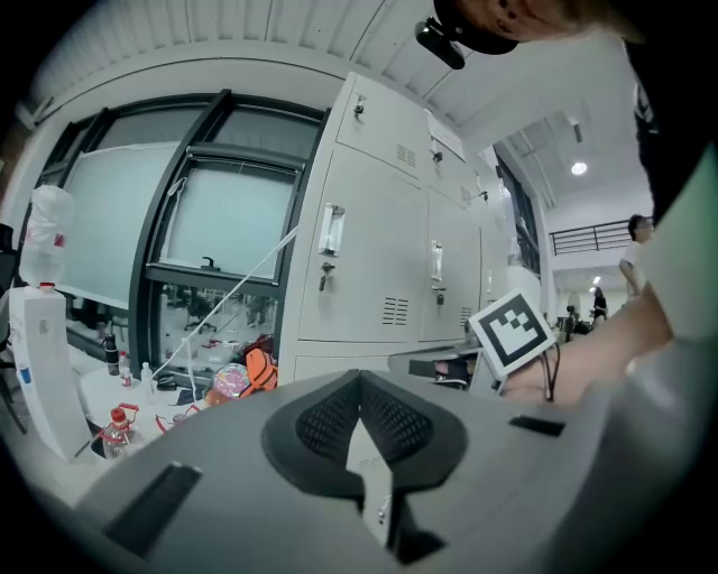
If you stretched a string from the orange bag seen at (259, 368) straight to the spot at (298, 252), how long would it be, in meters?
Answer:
0.655 meters
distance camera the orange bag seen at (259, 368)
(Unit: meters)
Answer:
0.662 meters
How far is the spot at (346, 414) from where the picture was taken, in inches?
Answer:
3.4 inches
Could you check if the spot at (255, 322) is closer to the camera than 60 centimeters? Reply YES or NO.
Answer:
NO
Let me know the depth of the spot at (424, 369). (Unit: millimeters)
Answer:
178 millimeters
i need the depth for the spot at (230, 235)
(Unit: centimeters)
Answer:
87.6 centimeters
